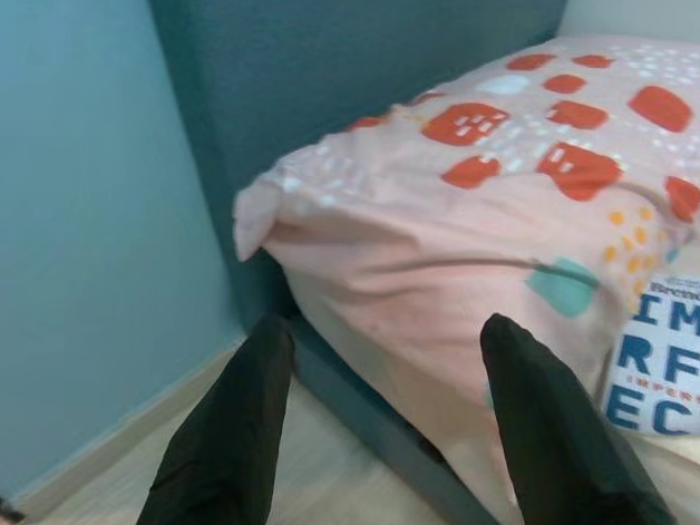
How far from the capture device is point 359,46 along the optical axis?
22.98 inches

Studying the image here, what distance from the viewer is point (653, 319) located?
427 millimetres

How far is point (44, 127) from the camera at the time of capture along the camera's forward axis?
45.1 centimetres

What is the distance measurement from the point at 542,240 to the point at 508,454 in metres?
0.29

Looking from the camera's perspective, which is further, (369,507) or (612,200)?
(369,507)

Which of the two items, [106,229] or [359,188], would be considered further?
[106,229]

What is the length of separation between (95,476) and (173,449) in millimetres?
878

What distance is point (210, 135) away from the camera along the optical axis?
0.52 m

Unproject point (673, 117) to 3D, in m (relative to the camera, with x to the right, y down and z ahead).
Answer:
(0.326, -0.146, 0.456)

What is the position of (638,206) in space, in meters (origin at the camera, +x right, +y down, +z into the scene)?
(0.247, -0.048, 0.388)

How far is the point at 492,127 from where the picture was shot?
0.44 metres

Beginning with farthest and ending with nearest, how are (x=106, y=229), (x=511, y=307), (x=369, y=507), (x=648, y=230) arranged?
(x=369, y=507) > (x=106, y=229) > (x=648, y=230) > (x=511, y=307)

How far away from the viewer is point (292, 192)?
40.7 cm

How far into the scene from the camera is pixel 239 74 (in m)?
0.48

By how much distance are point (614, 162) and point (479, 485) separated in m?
0.35

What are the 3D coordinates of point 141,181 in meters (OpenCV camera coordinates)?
(-0.252, -0.098, 0.553)

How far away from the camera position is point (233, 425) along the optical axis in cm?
7.0

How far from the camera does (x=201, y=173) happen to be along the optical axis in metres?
0.59

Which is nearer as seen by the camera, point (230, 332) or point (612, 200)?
point (612, 200)

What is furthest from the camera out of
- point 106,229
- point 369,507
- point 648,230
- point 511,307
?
point 369,507

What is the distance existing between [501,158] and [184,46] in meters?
0.33

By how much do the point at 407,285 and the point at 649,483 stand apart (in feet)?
1.00

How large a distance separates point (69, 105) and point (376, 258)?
34.6 centimetres
